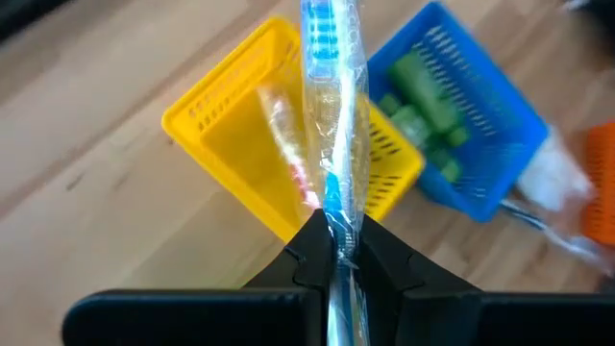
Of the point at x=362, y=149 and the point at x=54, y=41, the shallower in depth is the point at x=362, y=149.
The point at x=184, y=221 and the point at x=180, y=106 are 93 mm apart.
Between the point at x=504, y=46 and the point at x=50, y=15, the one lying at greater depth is the point at x=504, y=46.
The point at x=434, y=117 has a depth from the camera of 276 mm.
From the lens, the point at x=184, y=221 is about 241 mm away.
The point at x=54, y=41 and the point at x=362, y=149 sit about 263 mm from each other.
